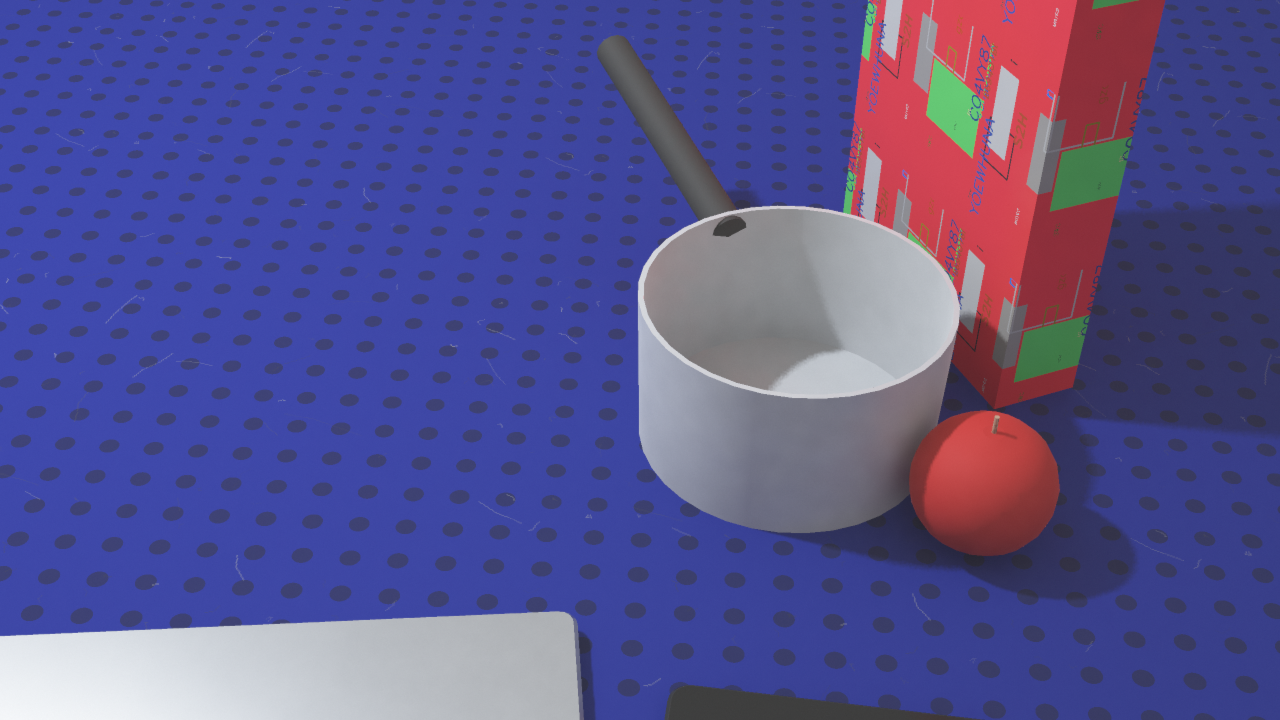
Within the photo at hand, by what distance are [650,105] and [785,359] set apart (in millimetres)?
172

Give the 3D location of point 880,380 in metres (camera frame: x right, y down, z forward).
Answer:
(0.140, 0.012, 0.968)

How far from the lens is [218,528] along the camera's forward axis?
0.869 meters

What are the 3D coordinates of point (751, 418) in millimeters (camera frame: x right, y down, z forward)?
(56, 29, 828)

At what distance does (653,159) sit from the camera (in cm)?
115.8

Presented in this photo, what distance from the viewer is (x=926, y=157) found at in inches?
37.79

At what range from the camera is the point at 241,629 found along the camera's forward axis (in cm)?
79.9

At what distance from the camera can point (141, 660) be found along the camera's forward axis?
78.3 cm

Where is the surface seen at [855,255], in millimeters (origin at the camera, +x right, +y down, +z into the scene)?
(123, -60, 949)

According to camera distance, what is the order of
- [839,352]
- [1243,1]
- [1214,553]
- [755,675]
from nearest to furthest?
[755,675] → [1214,553] → [839,352] → [1243,1]

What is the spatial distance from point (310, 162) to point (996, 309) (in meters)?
0.492

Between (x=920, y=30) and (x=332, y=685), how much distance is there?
47.9 centimetres

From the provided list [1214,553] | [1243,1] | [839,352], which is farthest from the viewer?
[1243,1]

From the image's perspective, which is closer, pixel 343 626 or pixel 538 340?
pixel 343 626

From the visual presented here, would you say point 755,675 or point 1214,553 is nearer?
point 755,675

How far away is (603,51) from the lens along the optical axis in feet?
3.386

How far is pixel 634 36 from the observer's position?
129.8 cm

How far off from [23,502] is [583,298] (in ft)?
1.140

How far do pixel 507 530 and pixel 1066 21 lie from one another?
0.381 metres

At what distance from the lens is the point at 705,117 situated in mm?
1204

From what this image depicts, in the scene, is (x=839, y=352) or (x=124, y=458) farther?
(x=839, y=352)

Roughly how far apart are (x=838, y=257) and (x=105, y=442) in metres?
0.425

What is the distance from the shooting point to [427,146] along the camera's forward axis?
116.6cm
